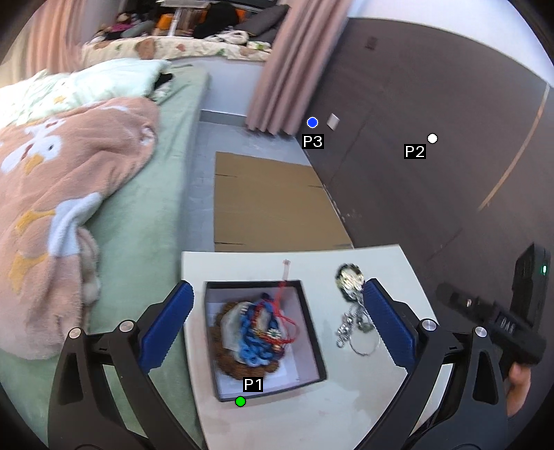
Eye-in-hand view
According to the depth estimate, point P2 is 0.64 meters from the camera.
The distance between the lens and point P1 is 0.17 meters.
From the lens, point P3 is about 1.52 meters away.
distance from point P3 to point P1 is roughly 1.69 meters
